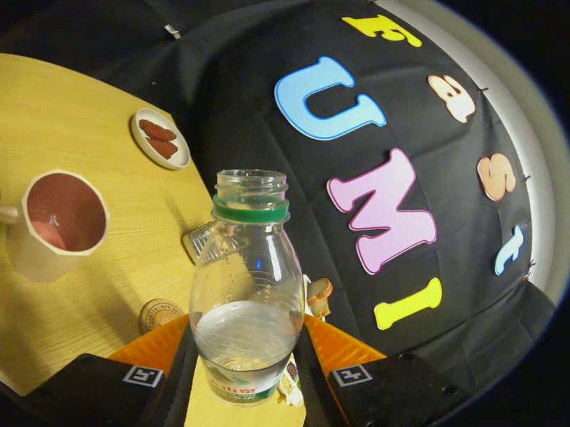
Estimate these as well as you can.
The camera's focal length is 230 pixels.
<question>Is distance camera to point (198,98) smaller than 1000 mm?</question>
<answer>yes</answer>
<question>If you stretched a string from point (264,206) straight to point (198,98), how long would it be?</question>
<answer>822 mm</answer>
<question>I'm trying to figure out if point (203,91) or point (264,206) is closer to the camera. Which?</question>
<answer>point (264,206)</answer>
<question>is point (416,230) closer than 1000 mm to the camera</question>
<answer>yes</answer>
